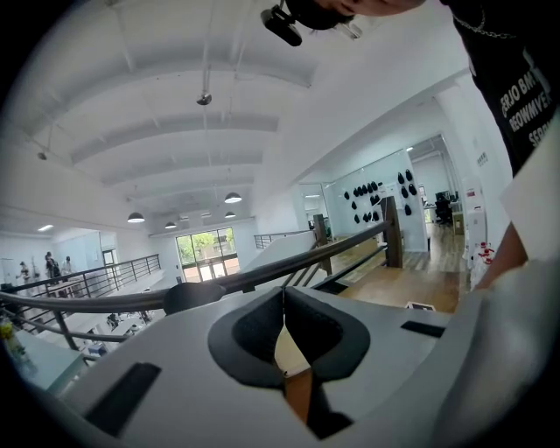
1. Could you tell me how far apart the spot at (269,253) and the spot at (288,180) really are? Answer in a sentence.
It comes to 6.2ft.
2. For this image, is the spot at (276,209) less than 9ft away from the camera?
No
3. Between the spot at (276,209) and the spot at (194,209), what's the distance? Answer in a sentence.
It comes to 12.2ft.
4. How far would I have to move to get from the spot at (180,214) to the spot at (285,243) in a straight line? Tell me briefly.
~16.8ft
